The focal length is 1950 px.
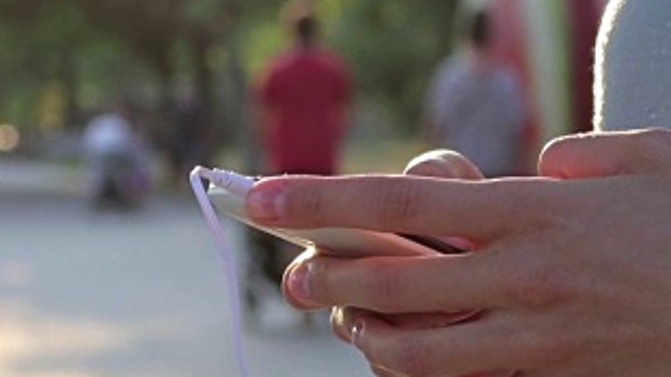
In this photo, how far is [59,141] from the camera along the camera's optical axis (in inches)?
3047

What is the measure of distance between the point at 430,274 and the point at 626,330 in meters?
0.12

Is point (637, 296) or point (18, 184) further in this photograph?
point (18, 184)

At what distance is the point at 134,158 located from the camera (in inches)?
1188

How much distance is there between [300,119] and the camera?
11.8 meters

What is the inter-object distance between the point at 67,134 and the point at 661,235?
79303 mm

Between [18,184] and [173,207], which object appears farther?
[18,184]

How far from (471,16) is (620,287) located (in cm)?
1007

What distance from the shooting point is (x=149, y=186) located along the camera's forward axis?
103 ft

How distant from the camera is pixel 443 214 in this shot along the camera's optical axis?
46.1 inches

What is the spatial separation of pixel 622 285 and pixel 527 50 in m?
10.3

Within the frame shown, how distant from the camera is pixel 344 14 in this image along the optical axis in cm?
5074

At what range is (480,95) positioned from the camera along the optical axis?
10822 mm

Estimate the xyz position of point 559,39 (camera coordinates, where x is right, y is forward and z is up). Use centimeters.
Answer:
(130, 1133, 86)

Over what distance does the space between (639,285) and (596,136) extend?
11 cm

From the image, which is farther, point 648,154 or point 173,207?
point 173,207

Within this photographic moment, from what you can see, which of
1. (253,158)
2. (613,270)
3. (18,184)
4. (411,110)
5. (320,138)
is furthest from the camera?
(411,110)

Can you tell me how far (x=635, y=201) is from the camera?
1.17 metres

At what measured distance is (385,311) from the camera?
3.97 feet

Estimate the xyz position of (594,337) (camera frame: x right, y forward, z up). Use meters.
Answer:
(0.15, 1.17, -0.09)

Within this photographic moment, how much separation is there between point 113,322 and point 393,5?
72.5ft

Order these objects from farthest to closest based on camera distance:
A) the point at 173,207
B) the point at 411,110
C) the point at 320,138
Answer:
the point at 411,110 → the point at 173,207 → the point at 320,138

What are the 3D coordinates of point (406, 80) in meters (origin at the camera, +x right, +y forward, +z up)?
(2.02, 55.64, 3.06)
